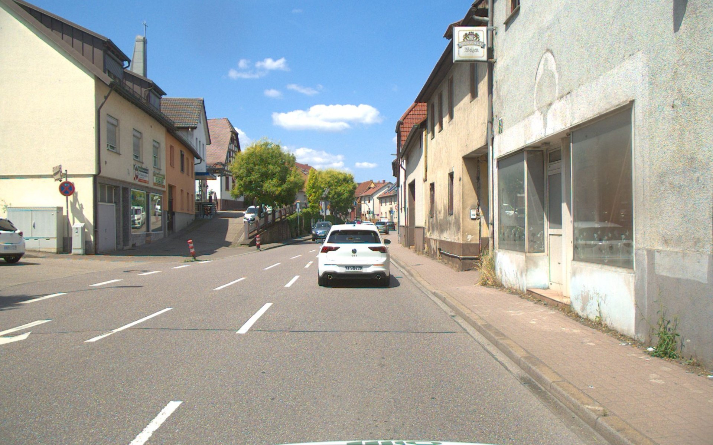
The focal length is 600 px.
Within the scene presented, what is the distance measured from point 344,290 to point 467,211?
4.96m

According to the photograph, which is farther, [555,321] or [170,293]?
[170,293]

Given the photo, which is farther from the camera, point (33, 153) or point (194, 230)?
point (194, 230)

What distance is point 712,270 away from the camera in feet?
17.8

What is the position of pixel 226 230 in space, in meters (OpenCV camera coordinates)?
(-10.29, 0.85, 45.41)

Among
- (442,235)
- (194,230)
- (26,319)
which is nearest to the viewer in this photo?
(26,319)

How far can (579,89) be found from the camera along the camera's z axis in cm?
845

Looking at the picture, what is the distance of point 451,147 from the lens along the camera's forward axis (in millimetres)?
18334

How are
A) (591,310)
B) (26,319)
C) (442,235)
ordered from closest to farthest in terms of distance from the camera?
(591,310) → (26,319) → (442,235)

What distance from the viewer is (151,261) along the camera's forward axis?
79.5 feet

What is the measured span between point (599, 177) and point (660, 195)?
1.91 meters

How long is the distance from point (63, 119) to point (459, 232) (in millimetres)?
17305

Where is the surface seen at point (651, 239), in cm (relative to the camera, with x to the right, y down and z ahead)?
(316, 22, 654)

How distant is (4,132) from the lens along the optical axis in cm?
2461

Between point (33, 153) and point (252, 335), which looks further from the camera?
point (33, 153)

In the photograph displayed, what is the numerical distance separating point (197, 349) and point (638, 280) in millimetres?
5135

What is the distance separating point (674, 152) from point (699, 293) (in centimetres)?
139

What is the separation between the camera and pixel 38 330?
8.65 metres

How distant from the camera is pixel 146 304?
11193 mm

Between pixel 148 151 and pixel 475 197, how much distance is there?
2242cm

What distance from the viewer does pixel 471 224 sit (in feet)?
54.6

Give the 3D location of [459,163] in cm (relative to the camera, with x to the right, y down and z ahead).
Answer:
(277, -150, 1698)

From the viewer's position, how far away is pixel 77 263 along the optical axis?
70.5 ft
